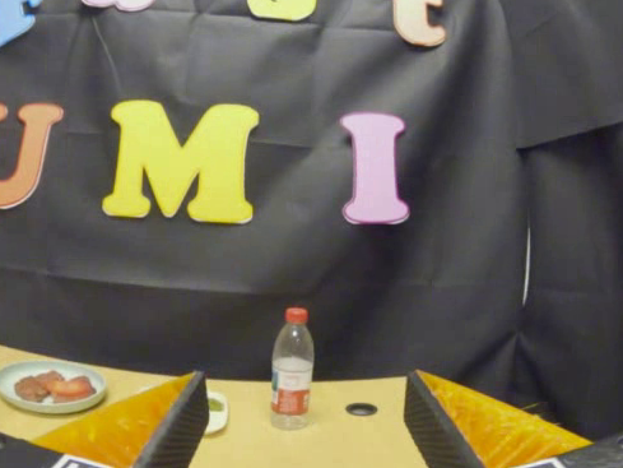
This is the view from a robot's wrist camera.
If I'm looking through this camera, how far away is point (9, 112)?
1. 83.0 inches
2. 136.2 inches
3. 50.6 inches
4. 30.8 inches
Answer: 4. 30.8 inches
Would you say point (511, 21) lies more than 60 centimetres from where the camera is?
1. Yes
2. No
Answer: 1. Yes
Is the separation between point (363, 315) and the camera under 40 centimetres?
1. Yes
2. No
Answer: 2. No
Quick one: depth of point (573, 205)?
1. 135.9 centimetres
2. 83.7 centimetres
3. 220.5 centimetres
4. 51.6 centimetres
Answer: 2. 83.7 centimetres
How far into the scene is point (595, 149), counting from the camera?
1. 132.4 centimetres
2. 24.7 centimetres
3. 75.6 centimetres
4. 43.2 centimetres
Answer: 3. 75.6 centimetres
